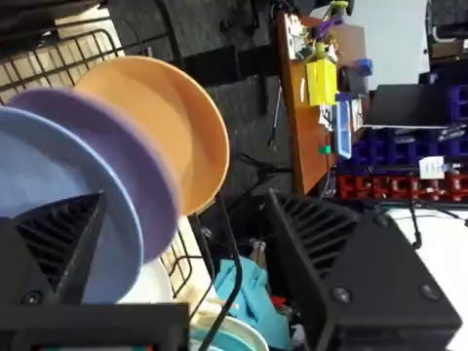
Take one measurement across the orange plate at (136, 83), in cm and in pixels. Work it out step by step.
True size: about 15.5 cm
Edge pixels: (114, 60), (221, 183)
Apparent size = sqrt((221 - 114)^2 + (183 - 60)^2) = 163 px
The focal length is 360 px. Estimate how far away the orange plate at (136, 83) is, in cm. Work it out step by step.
Distance from the camera = focal length * true size / apparent size = 360 * 15.5 / 163 = 34.2 cm
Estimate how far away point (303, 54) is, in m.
1.37
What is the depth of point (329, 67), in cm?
151.5
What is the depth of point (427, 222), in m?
1.96
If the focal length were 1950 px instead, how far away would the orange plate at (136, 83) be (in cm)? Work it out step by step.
Distance from the camera = focal length * true size / apparent size = 1950 * 15.5 / 163 = 185.4 cm
